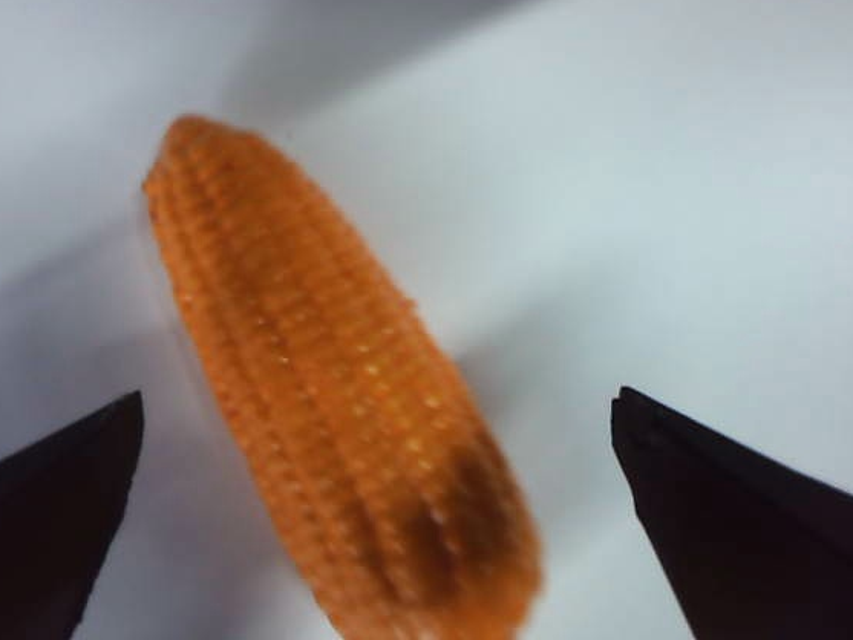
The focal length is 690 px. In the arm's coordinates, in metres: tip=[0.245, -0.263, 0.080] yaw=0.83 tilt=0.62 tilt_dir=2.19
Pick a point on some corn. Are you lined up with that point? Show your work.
Corn: pixel (339, 397)
Spot straight below the gripper: (373, 416)
Error right in the image ≈ -0.008 m
Error up in the image ≈ 0.004 m
Image right, in the arm's axes = (cos(yaw), sin(yaw)) = (cos(0.83), sin(0.83)) = (0.675, 0.738)
Image up, in the arm's axes = (-sin(yaw), cos(yaw)) = (-0.738, 0.675)
Move = error right × image right + error up × image up = -0.008 × (0.675, 0.738) + 0.004 × (-0.738, 0.675) = (-0.008, -0.003) m
Target = tip + move = (0.245, -0.263) + (-0.008, -0.003) = (0.237, -0.266) m
Distance to move = √((-0.008)² + (-0.003)²) = 0.009 m
Lined up (within 0.02 m)? 0.009 < 0.02, so yes
